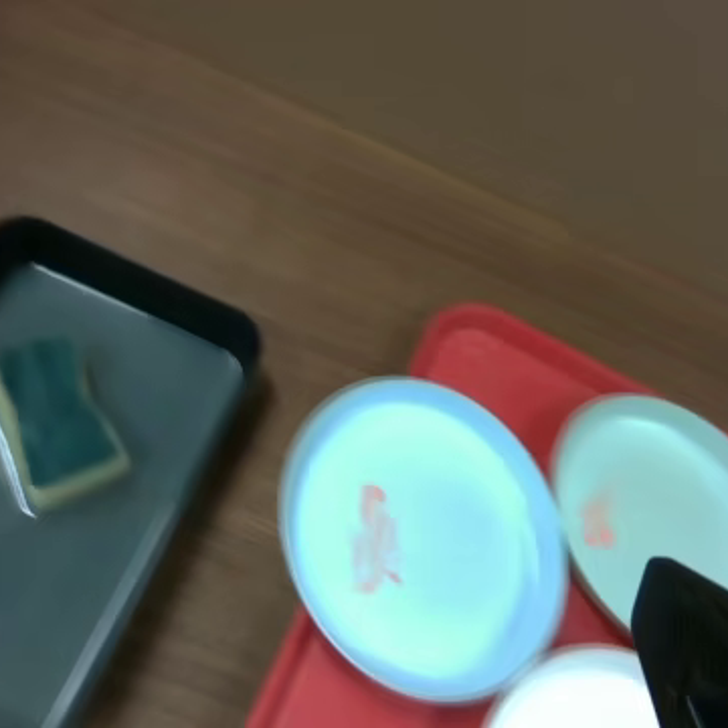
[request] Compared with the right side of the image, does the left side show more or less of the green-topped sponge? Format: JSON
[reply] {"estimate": "more"}
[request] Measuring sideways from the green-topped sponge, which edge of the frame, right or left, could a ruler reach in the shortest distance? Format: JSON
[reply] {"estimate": "left"}
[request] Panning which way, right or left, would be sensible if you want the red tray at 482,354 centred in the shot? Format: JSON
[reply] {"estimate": "right"}
